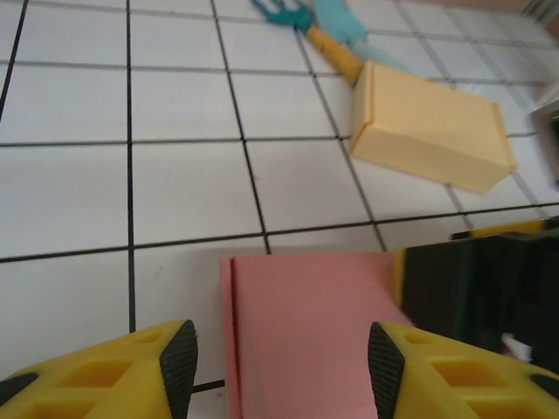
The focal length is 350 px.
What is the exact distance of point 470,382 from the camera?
0.232 ft

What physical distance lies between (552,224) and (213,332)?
0.717 ft

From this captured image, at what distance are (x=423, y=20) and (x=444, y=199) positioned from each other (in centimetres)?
35.6

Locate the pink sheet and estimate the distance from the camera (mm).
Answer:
(306, 332), 178 mm

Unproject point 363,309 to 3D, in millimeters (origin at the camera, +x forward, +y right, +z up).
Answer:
(193, 48, -55)

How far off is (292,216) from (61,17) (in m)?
0.327

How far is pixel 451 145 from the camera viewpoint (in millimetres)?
318

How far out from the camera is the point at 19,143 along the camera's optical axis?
27.1cm

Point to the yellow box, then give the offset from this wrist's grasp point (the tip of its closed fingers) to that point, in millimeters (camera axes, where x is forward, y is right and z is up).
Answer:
(432, 131), offset (230, 144, 110)

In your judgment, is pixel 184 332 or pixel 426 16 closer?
pixel 184 332

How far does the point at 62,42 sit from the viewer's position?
34.2 cm

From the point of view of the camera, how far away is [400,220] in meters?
0.315

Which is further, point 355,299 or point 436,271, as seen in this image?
point 355,299

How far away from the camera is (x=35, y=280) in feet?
0.726

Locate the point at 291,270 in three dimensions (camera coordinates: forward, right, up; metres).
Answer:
(0.211, 0.008, -0.036)

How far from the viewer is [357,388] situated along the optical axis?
15.7cm

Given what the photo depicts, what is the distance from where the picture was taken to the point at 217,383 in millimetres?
213

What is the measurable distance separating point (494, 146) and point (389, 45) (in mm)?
224
